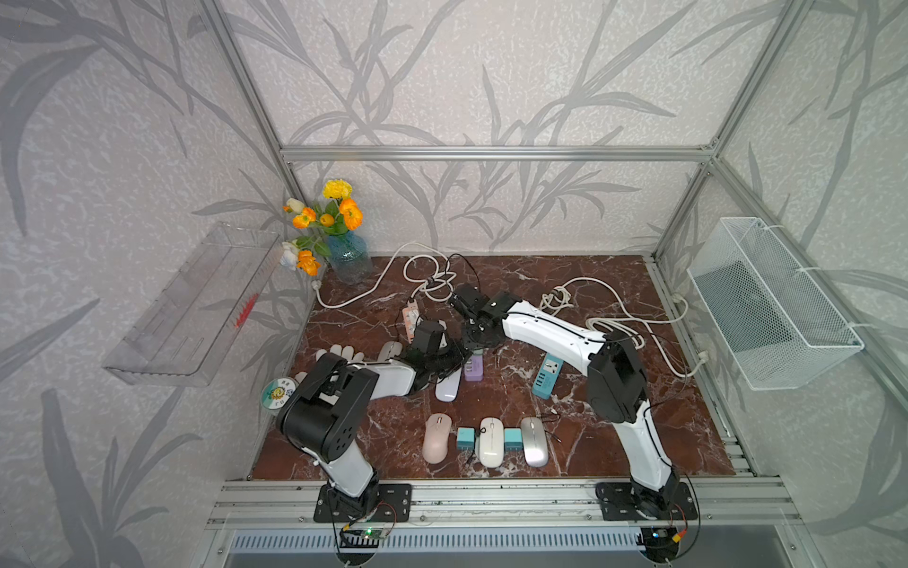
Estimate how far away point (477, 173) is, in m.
1.037
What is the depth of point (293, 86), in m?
0.841
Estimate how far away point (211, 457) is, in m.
0.745
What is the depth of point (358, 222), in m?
0.839
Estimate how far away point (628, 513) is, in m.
0.735
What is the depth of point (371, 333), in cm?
103.8
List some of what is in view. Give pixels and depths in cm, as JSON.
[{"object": "teal power strip", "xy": [544, 386], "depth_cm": 89.5}, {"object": "pink wireless mouse", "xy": [438, 426], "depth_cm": 82.8}, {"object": "short black usb cable", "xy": [546, 415], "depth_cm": 87.4}, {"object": "silver wireless mouse", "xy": [534, 433], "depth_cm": 82.7}, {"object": "orange yellow artificial flowers", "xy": [340, 214], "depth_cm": 80.9}, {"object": "blue glass vase", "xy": [351, 263], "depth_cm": 108.5}]
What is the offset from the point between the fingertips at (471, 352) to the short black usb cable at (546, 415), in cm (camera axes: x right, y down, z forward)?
19.0, 14.4, -7.1
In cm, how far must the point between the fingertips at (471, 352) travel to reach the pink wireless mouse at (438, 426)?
20.7
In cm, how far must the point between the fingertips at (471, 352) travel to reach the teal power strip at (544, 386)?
20.9
